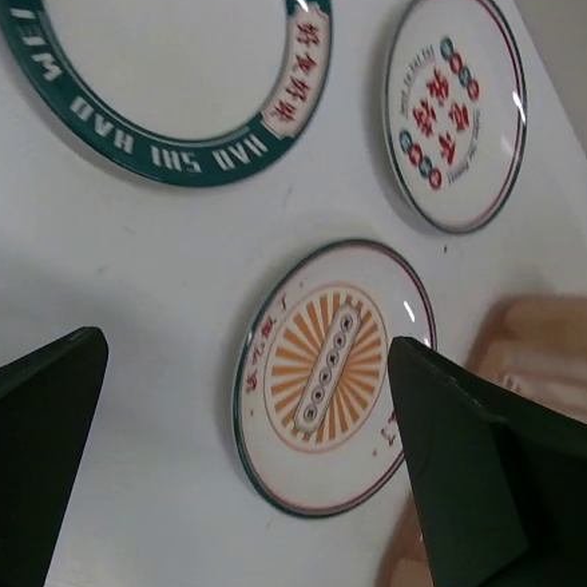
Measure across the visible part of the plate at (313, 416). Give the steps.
Real size ≈ 19.5 cm
Opposite edges: (291, 512), (370, 241)
Size in pixels = sqrt((370 - 291)^2 + (512 - 241)^2) = 282 px
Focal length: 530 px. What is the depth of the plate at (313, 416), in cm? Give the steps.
Distance = focal length * real size / size in pixels = 530 * 19.5 / 282 = 36.6 cm
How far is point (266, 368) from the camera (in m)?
0.346
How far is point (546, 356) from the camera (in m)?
0.438
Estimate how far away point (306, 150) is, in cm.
35.2
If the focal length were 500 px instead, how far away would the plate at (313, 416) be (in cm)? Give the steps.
Distance = focal length * real size / size in pixels = 500 * 19.5 / 282 = 34.6 cm
